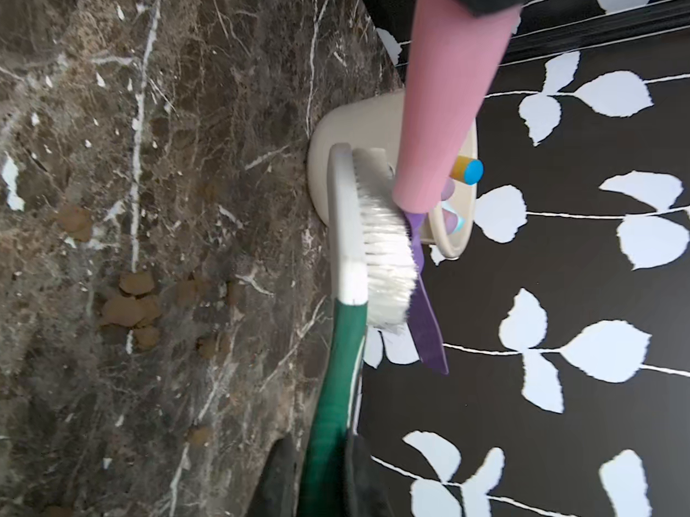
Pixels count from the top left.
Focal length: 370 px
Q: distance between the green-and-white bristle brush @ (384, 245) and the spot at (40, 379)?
254 millimeters
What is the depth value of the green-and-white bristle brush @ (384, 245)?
128 millimeters
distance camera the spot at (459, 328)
664 millimeters
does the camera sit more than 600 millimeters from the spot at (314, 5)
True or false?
false
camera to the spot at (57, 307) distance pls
238 millimeters
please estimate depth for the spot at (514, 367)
615 millimeters
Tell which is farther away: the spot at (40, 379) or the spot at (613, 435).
the spot at (613, 435)
